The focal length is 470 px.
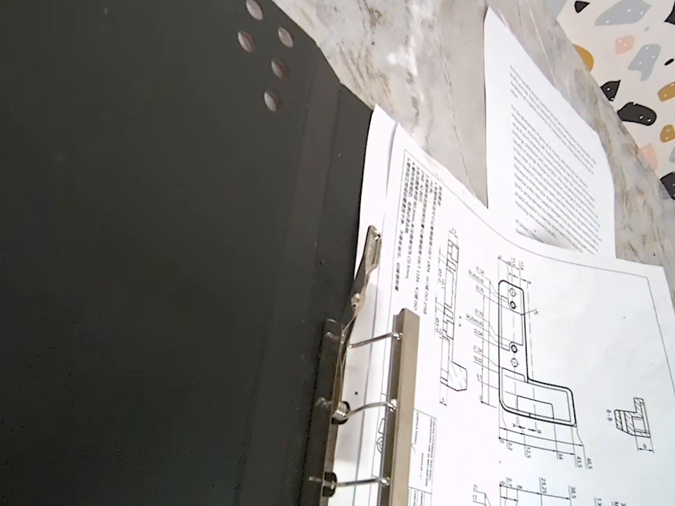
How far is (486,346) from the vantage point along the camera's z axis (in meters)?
0.25

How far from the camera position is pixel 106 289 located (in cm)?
11.9

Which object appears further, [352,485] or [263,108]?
[263,108]

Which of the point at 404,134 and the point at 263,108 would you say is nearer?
the point at 263,108

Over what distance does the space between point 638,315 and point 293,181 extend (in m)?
0.28

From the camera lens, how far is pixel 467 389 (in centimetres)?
23.0

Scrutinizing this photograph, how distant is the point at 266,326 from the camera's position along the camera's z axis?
15.4 centimetres

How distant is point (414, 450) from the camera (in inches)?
7.52

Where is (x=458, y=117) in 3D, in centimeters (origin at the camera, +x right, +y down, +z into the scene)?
(6.9, -7.1, 30.0)

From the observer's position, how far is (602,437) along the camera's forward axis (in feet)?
0.93

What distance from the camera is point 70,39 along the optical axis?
134 millimetres

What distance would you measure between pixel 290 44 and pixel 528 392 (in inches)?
8.22

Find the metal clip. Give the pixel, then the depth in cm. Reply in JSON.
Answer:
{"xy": [400, 408], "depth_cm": 15.9}

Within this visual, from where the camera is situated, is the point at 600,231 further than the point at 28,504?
Yes

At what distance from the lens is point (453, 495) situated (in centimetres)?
20.1

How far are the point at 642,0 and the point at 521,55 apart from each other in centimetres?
18.3

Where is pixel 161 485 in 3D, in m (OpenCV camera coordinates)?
(-0.047, 0.058, 0.114)

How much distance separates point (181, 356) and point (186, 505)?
39 millimetres
